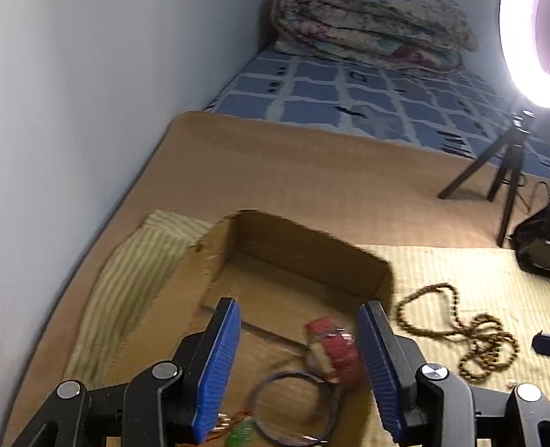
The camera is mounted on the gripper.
- How long would a straight line from point [199, 410] to point [87, 34] be, in cm?
- 37cm.
- Which one is deeper in the image, point [198, 298] or point [309, 12]?
- Point [309, 12].
- Find which of point [199, 410] and point [87, 34] lies farther from the camera.
- Point [87, 34].
- What is the direct line distance between point [309, 12] and point [198, 298], in cm?
- 100cm.
- camera to point [495, 66] distance pls
I need it in cm.
- 123cm.
- Can you tell how far point [82, 344] is from the camera, in cm?
- 26cm.
- How far is point [82, 344] to point [37, 158], in cm?
- 18cm.
- Judge whether point [37, 158] lies more than 50cm away from the camera.
- No.
